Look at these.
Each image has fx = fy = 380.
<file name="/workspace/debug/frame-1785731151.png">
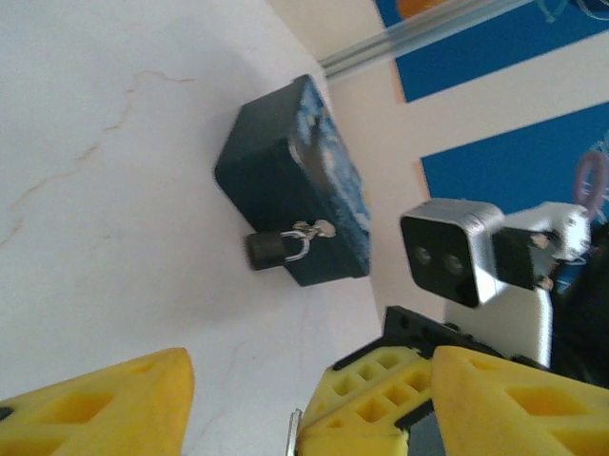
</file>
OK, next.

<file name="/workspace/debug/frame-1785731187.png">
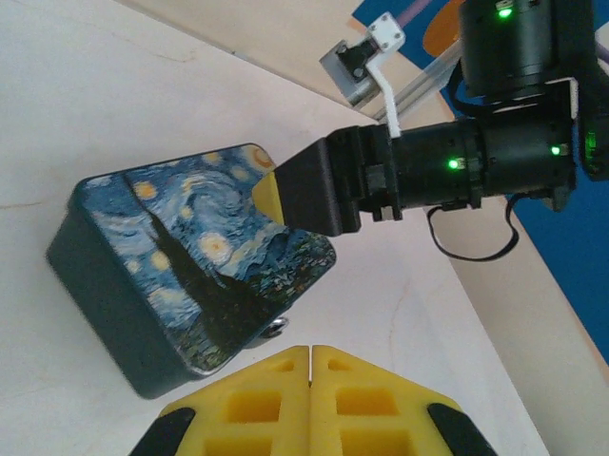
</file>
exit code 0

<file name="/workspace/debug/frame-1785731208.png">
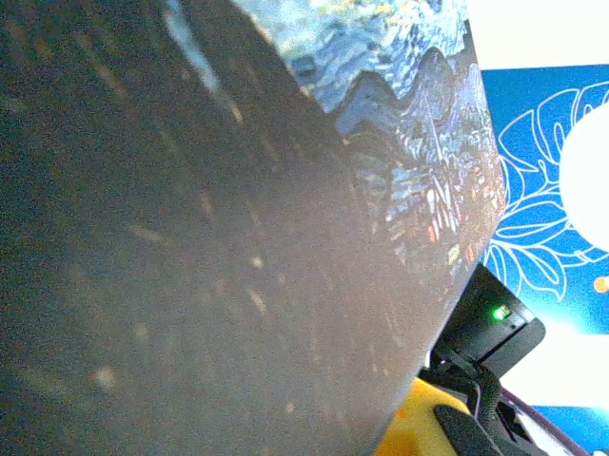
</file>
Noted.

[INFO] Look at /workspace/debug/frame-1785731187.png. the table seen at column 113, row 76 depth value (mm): 359
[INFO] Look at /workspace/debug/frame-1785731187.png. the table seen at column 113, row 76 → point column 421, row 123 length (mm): 630
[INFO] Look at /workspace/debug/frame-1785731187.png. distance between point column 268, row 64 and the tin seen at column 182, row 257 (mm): 501
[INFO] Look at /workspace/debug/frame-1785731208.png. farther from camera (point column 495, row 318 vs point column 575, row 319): point column 575, row 319
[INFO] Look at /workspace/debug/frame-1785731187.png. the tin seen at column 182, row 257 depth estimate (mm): 222
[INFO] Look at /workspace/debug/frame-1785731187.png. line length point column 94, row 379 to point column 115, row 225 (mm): 98
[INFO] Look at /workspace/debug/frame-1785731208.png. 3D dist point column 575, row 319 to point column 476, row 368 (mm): 489
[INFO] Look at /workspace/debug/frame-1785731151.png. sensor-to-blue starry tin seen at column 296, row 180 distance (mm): 290
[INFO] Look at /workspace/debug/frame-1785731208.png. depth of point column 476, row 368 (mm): 246
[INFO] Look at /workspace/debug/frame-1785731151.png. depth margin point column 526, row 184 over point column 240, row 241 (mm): 305
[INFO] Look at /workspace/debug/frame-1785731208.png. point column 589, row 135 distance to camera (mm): 557
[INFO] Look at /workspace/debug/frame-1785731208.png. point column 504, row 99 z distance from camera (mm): 557
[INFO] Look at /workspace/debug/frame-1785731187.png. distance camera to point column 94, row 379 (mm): 224
